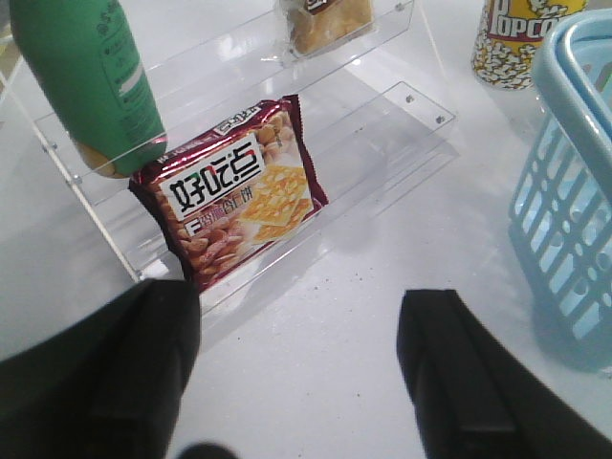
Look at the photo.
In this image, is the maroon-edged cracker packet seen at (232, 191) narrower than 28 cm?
Yes.
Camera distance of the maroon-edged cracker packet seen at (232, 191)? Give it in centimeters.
About 36.4 cm.
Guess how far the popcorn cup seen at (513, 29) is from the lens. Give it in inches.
About 19.5 in.
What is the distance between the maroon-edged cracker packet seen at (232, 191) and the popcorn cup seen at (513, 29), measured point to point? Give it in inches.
About 13.8 in.
